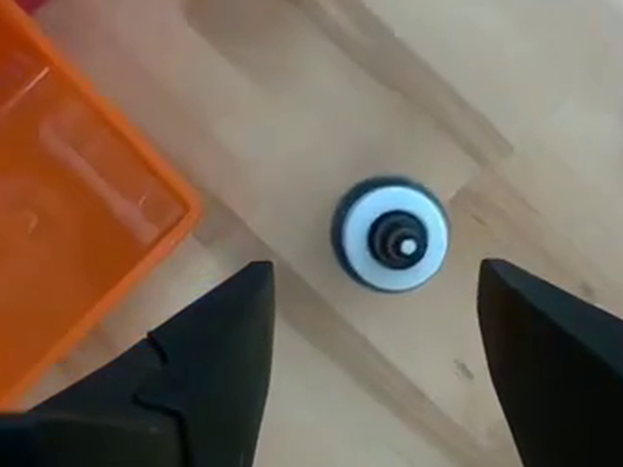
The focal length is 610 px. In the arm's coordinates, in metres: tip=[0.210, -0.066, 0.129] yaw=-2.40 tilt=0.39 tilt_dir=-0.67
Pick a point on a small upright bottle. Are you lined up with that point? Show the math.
Small upright bottle: at (388, 236)
Going straight down, the gripper lands at: (385, 267)
Offset right in the picture: about 0.000 m
Offset up in the picture: about 0.008 m
Picture right, in the arm's axes = (cos(yaw), sin(yaw)) = (cos(-2.40), sin(-2.40)) = (-0.737, -0.675)
Picture up, in the arm's axes = (-sin(yaw), cos(yaw)) = (0.675, -0.737)
Move = offset right * picture right + offset up * picture up = 0.000 * (-0.737, -0.675) + 0.008 * (0.675, -0.737) = (0.005, -0.006) m
Goal = tip + move = (0.210, -0.066) + (0.005, -0.006) = (0.215, -0.072) m
Distance to move = sqrt(0.005^2 + (-0.006)^2) = 0.008 m
Lined up (within 0.02 m)? 0.008 < 0.02, so yes
